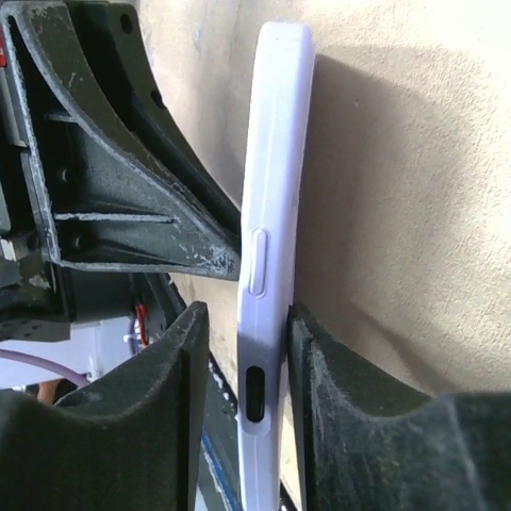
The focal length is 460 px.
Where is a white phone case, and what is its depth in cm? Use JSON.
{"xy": [285, 52], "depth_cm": 11.5}
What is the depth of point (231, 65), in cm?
22.4
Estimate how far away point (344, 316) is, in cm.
16.7
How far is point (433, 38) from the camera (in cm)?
11.7
